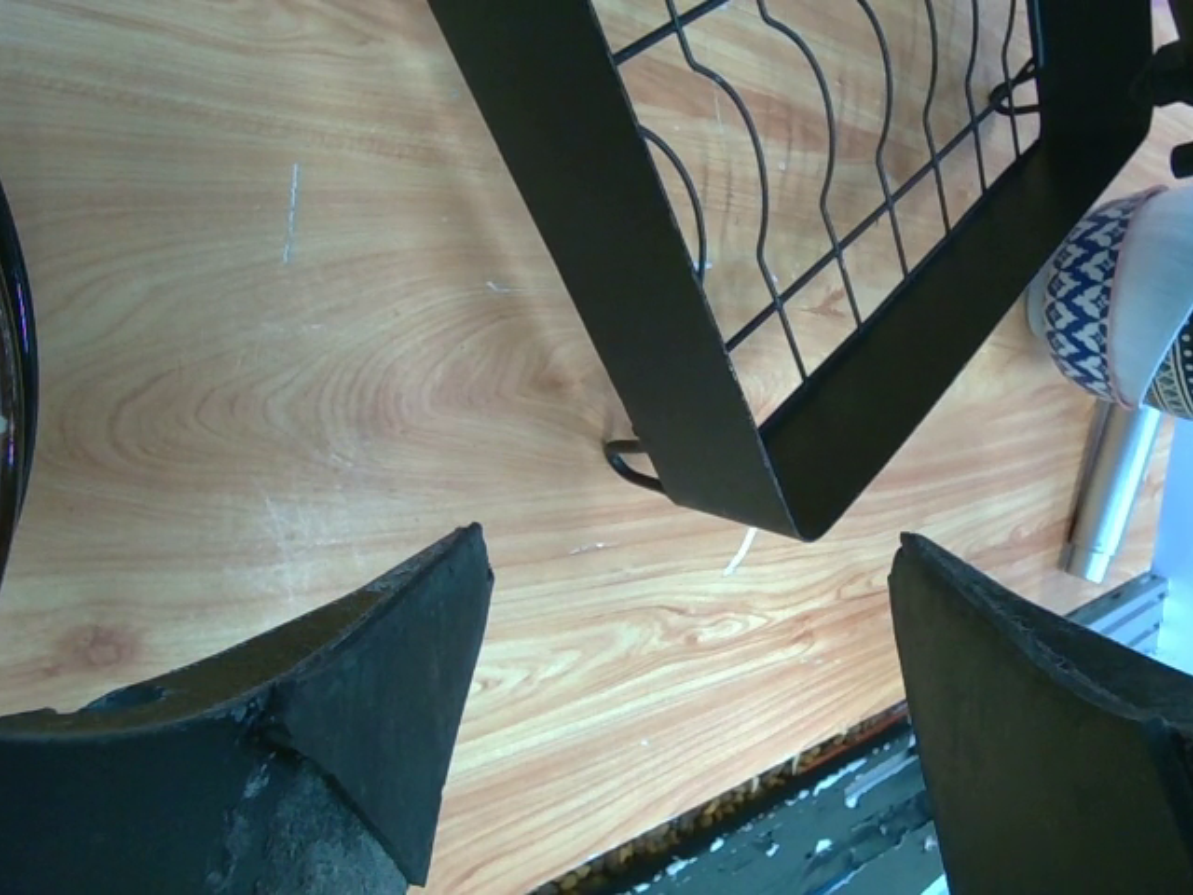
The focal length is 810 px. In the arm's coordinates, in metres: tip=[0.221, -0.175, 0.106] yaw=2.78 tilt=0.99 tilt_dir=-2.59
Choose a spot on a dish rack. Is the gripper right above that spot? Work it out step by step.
Dish rack: pixel (811, 172)
Where the gripper would land: (438, 471)
Gap right in the image ≈ 0.152 m
Gap up in the image ≈ 0.097 m
Image right, in the arm's axes = (cos(yaw), sin(yaw)) = (cos(2.78), sin(2.78)) = (-0.935, 0.354)
Image up, in the arm's axes = (-sin(yaw), cos(yaw)) = (-0.354, -0.935)
Move = gap right × image right + gap up × image up = 0.152 × (-0.935, 0.354) + 0.097 × (-0.354, -0.935) = (-0.176, -0.037) m
Target = tip + move = (0.221, -0.175) + (-0.176, -0.037) = (0.045, -0.212) m
Distance to move = √((-0.176)² + (-0.037)²) = 0.180 m
Lined up (within 0.02 m)? 0.180 ≥ 0.02, so no
